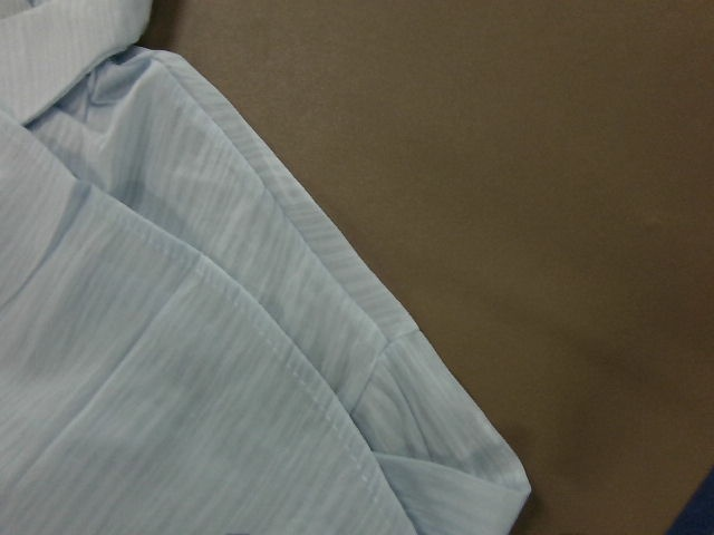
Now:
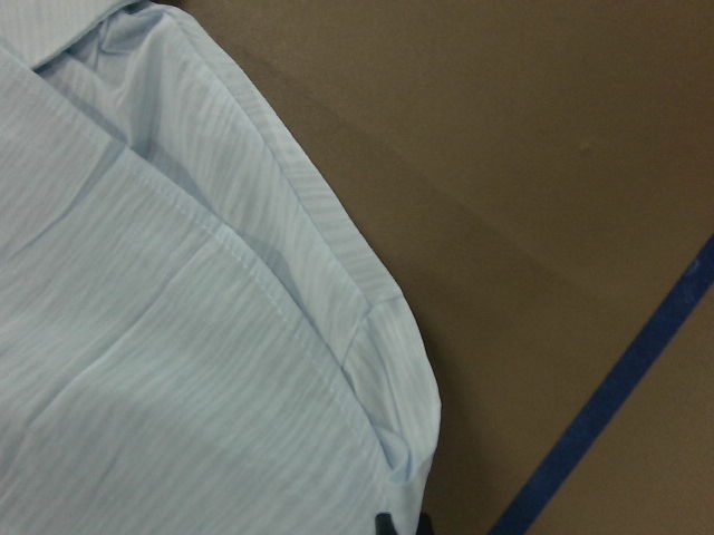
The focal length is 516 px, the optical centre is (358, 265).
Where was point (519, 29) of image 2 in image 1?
[565, 74]
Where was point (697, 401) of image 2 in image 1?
out of view
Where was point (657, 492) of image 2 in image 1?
out of view
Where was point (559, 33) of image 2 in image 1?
[612, 77]
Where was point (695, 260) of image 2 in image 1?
out of view
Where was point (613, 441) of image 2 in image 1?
out of view
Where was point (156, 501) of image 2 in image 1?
out of view
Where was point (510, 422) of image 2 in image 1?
out of view
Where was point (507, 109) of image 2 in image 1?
[554, 164]
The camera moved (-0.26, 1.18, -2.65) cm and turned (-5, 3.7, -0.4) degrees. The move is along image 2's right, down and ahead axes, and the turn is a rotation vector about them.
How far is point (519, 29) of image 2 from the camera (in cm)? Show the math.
In image 1: (565, 74)
Lens distortion: small
Corrected for the turn = (565, 74) rotated by (5, -3.7, 0.4) degrees = (535, 28)
Parallax in x = 535 - 519 = 16 px
Pixels from centre = 535 - 358 = 177 px
Depth = (focal length * move right - pixels from centre * move ahead) / parallax = (516 * (-0.26) - 177 * (-2.65)) / 16 = (-134.16 - (-469.05)) / 16 = 334.89 / 16 = 20.9 cm
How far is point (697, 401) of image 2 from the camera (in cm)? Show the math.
In image 1: out of view, so can't triangulate
Depth ≈ 18.3 cm
